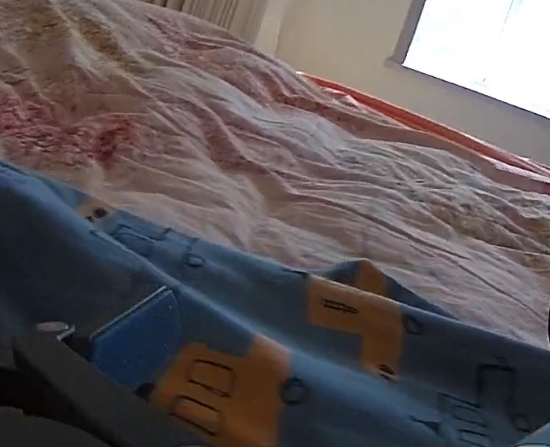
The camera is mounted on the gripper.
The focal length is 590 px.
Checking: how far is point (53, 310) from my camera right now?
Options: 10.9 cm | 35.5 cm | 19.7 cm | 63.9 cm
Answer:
19.7 cm
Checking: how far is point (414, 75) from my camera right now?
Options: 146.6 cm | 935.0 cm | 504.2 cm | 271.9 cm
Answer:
271.9 cm
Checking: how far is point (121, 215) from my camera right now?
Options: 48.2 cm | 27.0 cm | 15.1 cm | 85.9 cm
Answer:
27.0 cm
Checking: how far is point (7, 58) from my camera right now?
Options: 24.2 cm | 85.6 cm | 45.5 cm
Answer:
45.5 cm
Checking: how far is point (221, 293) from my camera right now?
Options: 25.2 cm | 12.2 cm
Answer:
25.2 cm
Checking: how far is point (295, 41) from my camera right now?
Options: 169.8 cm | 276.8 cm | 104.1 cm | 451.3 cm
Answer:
276.8 cm
